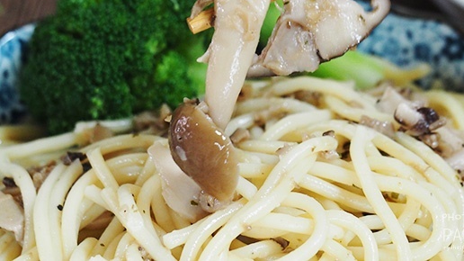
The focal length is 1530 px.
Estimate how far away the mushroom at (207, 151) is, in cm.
40.5
